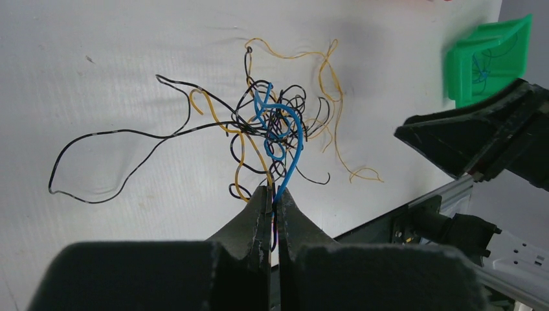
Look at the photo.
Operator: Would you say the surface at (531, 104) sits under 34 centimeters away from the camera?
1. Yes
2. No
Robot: 1
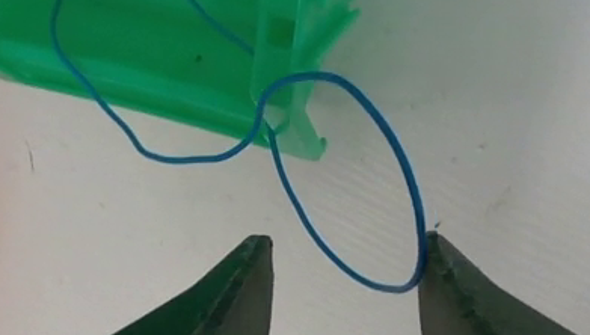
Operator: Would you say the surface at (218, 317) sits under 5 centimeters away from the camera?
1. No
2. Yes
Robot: 1
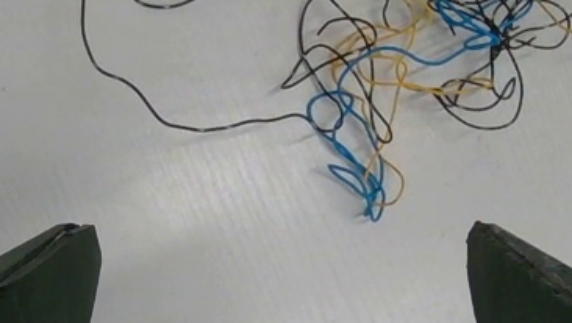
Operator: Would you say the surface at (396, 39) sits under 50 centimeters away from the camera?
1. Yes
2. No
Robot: 1
